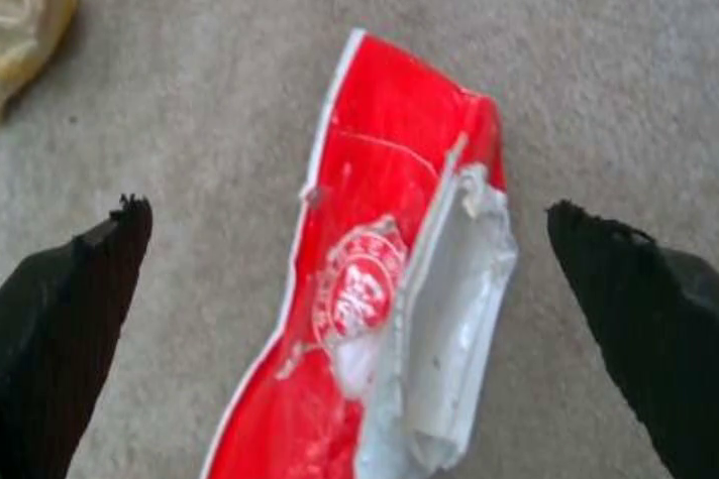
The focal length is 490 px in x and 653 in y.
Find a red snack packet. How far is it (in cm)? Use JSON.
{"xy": [409, 352], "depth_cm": 15.9}
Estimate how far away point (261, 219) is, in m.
0.239
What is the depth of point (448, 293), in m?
0.191
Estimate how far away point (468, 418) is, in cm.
20.0
